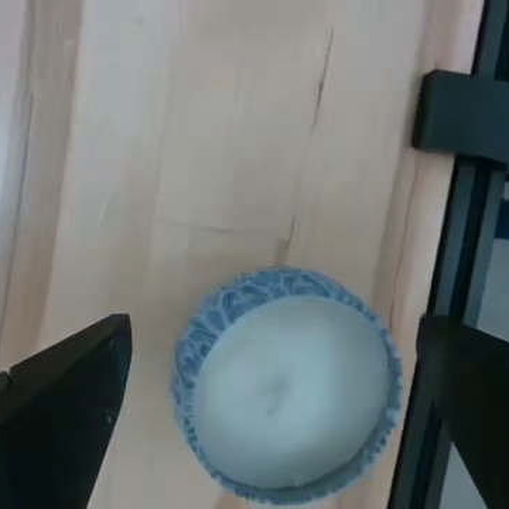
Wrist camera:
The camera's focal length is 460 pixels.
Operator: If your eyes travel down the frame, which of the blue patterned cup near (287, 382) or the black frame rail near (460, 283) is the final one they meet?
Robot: the blue patterned cup
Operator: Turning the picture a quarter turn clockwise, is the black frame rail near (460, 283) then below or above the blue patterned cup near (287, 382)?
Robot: below
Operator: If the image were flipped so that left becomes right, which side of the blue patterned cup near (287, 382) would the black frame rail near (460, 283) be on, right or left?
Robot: left
